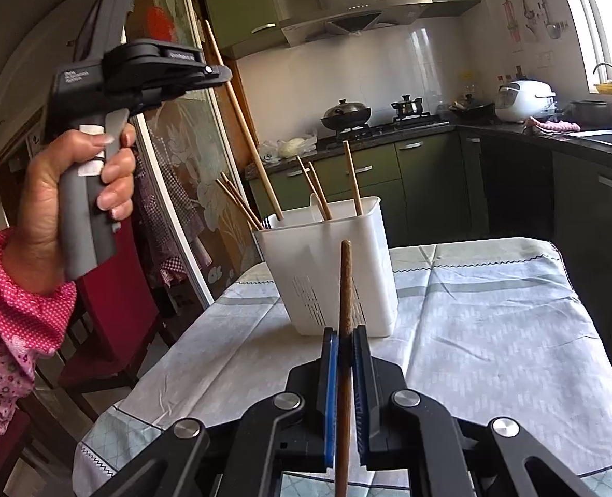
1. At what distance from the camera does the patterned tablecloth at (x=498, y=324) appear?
0.3 m
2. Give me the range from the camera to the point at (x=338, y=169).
1.8 m
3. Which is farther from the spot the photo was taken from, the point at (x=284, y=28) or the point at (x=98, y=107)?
The point at (x=284, y=28)
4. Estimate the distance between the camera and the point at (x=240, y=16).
1.6 m
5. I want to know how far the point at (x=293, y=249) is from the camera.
0.4 m
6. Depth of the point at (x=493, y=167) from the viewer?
1.3 m
